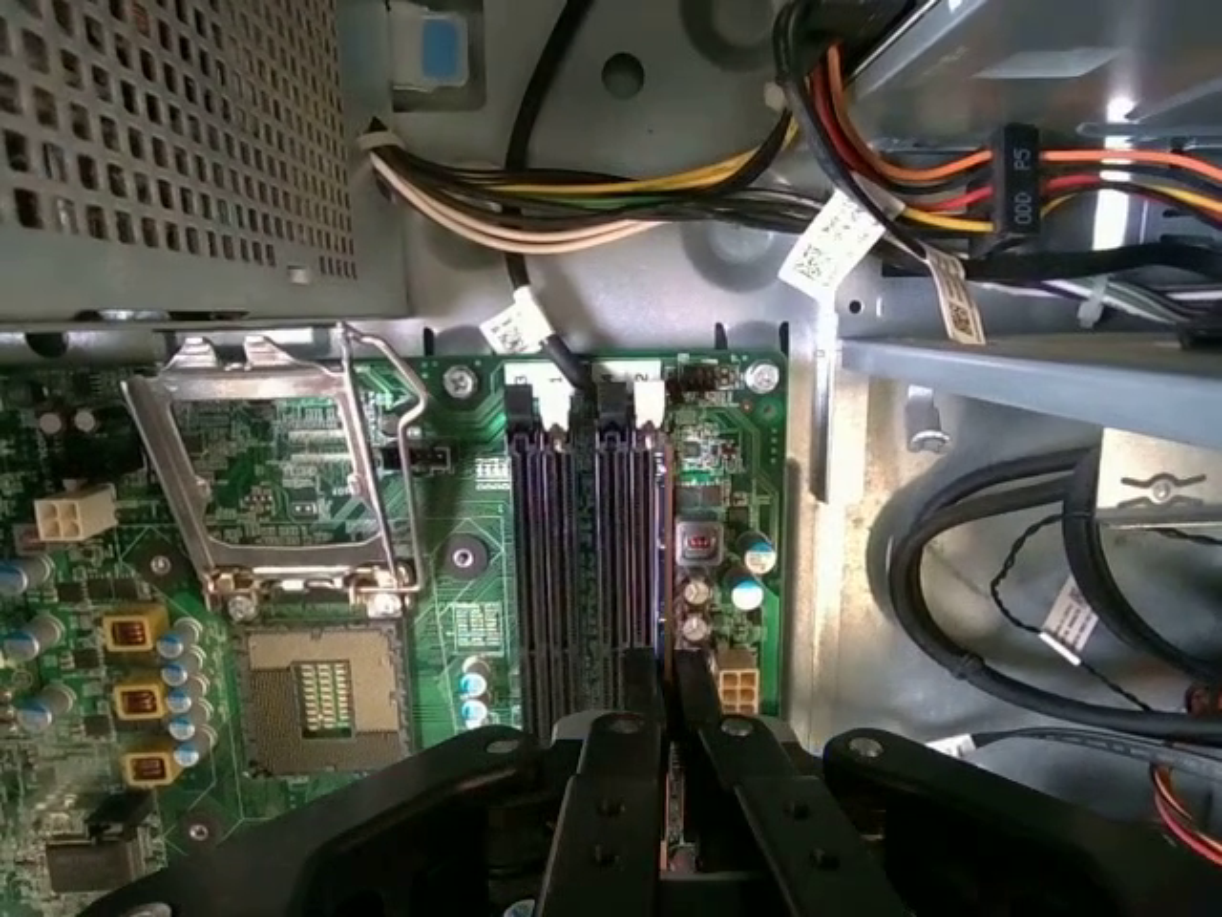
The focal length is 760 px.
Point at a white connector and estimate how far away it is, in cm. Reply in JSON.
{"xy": [69, 516], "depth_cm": 17.0}
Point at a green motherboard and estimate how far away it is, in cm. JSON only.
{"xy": [134, 765], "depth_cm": 18.9}
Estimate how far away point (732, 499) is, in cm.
18.7
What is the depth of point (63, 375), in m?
0.174
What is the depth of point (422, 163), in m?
0.156
